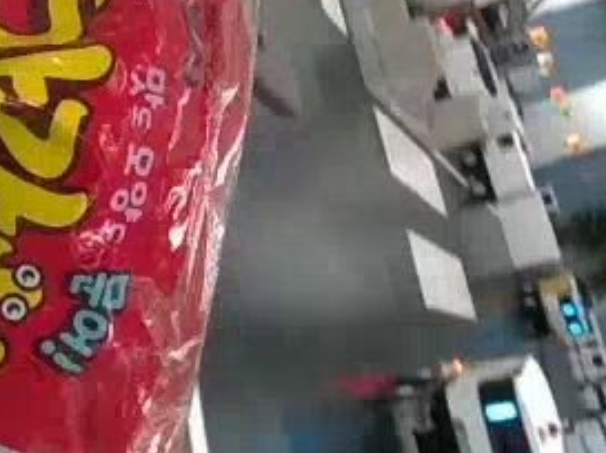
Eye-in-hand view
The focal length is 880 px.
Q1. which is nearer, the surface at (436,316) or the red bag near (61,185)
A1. The red bag near (61,185).

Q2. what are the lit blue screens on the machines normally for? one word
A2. Display

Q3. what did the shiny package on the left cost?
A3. can't tell from the photo

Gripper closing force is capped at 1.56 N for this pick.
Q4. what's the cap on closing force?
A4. The closing force is capped at 1.56 N.

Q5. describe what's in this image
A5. A shiny red package with yellow, white and teal Korean lettering is close up on the left, with a blurry grey surface, white rectangles and some white equipment with lit blue displays behind it.

